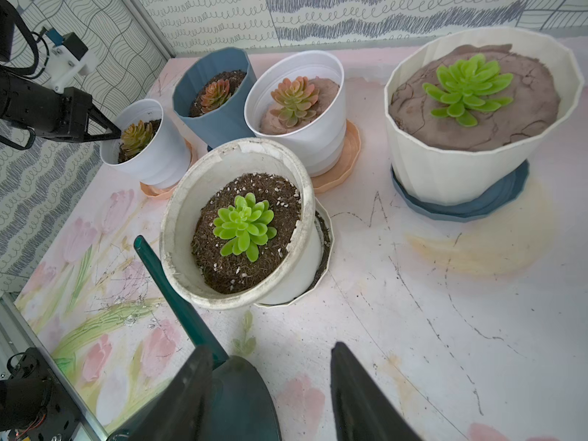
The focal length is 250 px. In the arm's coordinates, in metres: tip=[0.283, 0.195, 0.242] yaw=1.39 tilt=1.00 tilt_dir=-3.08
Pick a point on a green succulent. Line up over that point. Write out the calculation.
Green succulent: pixel (242, 221)
Spot straight below the gripper: (337, 359)
Error right in the image: about -0.064 m
Error up in the image: about 0.113 m
Image right, in the arm's axes = (cos(yaw), sin(yaw)) = (cos(1.39), sin(1.39)) = (0.180, 0.984)
Image up, in the arm's axes = (-sin(yaw), cos(yaw)) = (-0.984, 0.180)
Move = error right * image right + error up * image up = -0.064 * (0.180, 0.984) + 0.113 * (-0.984, 0.180) = (-0.123, -0.043) m
Target = tip + move = (0.283, 0.195) + (-0.123, -0.043) = (0.160, 0.152) m
Length of the move = sqrt((-0.123)^2 + (-0.043)^2) = 0.130 m
Already lined up (within 0.02 m)? 0.130 >= 0.02, so no
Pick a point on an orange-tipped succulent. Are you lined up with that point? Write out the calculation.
Orange-tipped succulent: pixel (296, 94)
Spot straight below the gripper: (337, 359)
Error right in the image: about -0.001 m
Error up in the image: about 0.263 m
Image right, in the arm's axes = (cos(yaw), sin(yaw)) = (cos(1.39), sin(1.39)) = (0.180, 0.984)
Image up, in the arm's axes = (-sin(yaw), cos(yaw)) = (-0.984, 0.180)
Move = error right * image right + error up * image up = -0.001 * (0.180, 0.984) + 0.263 * (-0.984, 0.180) = (-0.259, 0.046) m
Target = tip + move = (0.283, 0.195) + (-0.259, 0.046) = (0.024, 0.241) m
Length of the move = sqrt((-0.259)^2 + 0.046^2) = 0.263 m
Lined up (within 0.02 m)? 0.263 >= 0.02, so no
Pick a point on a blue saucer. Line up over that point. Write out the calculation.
Blue saucer: pixel (507, 189)
Spot straight below the gripper: (337, 359)
Error right in the image: about 0.204 m
Error up in the image: about 0.155 m
Image right, in the arm's axes = (cos(yaw), sin(yaw)) = (cos(1.39), sin(1.39)) = (0.180, 0.984)
Image up, in the arm's axes = (-sin(yaw), cos(yaw)) = (-0.984, 0.180)
Move = error right * image right + error up * image up = 0.204 * (0.180, 0.984) + 0.155 * (-0.984, 0.180) = (-0.116, 0.229) m
Target = tip + move = (0.283, 0.195) + (-0.116, 0.229) = (0.167, 0.424) m
Length of the move = sqrt((-0.116)^2 + 0.229^2) = 0.257 m
Already lined up (within 0.02 m)? 0.257 >= 0.02, so no
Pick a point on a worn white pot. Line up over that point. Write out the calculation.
Worn white pot: pixel (247, 155)
Spot straight below the gripper: (337, 359)
Error right in the image: about -0.061 m
Error up in the image: about 0.188 m
Image right, in the arm's axes = (cos(yaw), sin(yaw)) = (cos(1.39), sin(1.39)) = (0.180, 0.984)
Image up, in the arm's axes = (-sin(yaw), cos(yaw)) = (-0.984, 0.180)
Move = error right * image right + error up * image up = -0.061 * (0.180, 0.984) + 0.188 * (-0.984, 0.180) = (-0.196, -0.026) m
Target = tip + move = (0.283, 0.195) + (-0.196, -0.026) = (0.087, 0.169) m
Length of the move = sqrt((-0.196)^2 + (-0.026)^2) = 0.198 m
Already lined up (within 0.02 m)? 0.198 >= 0.02, so no
